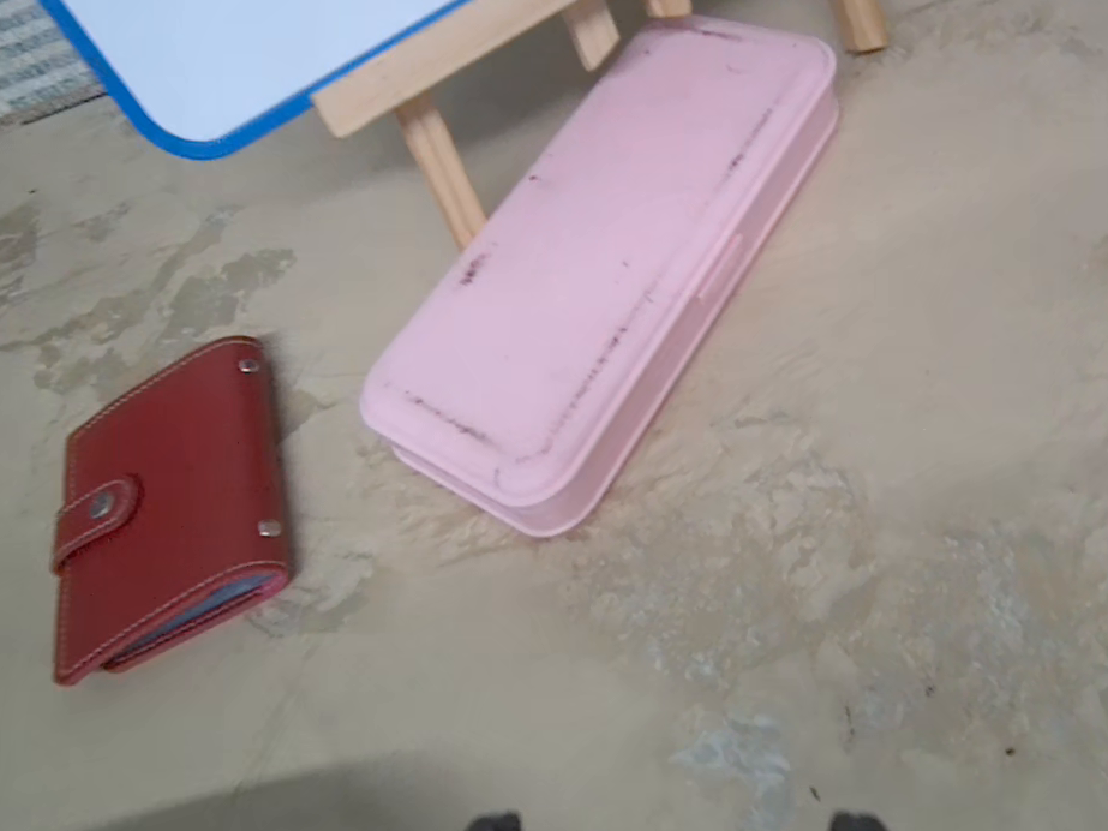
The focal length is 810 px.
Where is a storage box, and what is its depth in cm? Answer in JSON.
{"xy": [520, 386], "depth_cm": 25.5}
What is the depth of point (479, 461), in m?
0.245
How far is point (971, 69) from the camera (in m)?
0.322
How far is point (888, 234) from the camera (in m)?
0.290
